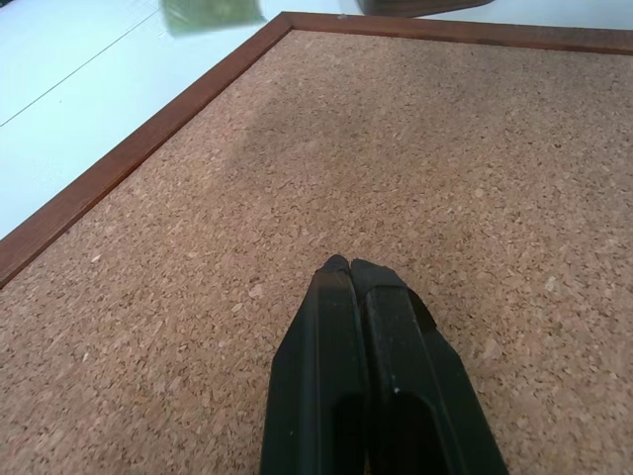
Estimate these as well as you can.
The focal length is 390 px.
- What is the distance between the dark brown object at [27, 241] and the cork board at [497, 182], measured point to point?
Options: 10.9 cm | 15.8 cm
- 15.8 cm
